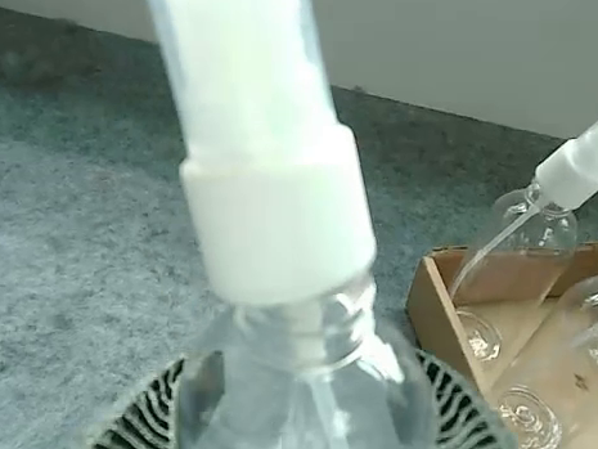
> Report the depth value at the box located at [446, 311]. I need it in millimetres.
It's 274 millimetres away.
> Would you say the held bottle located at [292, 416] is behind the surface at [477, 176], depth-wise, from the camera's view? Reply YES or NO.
NO
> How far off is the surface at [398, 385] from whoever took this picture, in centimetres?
Estimated at 9.7 centimetres.
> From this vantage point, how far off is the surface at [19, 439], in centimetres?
I'd say 24.5 centimetres.
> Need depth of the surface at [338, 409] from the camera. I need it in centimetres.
It's roughly 9.3 centimetres from the lens.
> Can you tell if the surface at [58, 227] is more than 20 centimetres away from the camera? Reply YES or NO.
YES
